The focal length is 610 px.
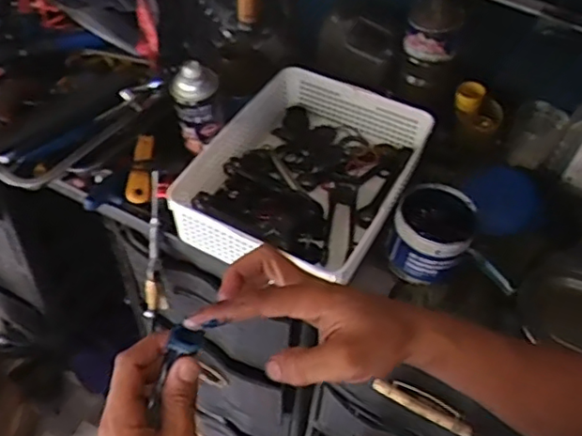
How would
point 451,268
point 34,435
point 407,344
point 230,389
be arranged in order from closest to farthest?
1. point 407,344
2. point 451,268
3. point 230,389
4. point 34,435

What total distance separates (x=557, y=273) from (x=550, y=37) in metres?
0.31

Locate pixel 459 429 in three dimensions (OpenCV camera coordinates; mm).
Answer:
(219, 275, 795)

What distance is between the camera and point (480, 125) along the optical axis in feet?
2.90

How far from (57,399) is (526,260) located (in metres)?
1.18

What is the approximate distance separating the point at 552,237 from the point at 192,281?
0.52 meters

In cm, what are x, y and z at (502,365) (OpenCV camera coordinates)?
(15.8, 11.0, 45.8)

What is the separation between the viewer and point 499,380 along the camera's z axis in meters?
0.46

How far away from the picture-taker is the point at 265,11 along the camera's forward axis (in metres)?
0.95

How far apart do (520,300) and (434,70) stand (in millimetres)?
329

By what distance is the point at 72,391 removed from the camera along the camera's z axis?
4.971ft

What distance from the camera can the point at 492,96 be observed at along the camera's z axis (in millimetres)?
893

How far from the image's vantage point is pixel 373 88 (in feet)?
2.97

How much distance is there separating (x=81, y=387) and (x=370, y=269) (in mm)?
1013

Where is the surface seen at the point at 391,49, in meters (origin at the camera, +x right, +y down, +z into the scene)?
(0.143, -0.238, 0.867)

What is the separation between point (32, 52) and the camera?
0.90 metres

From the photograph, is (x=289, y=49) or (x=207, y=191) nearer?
(x=207, y=191)

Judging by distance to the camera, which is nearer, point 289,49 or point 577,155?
point 577,155

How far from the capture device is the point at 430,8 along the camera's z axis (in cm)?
81.7

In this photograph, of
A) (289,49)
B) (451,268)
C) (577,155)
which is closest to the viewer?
(451,268)

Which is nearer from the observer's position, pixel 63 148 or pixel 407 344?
pixel 407 344

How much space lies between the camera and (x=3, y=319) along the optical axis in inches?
62.66

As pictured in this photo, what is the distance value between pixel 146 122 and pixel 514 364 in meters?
0.66
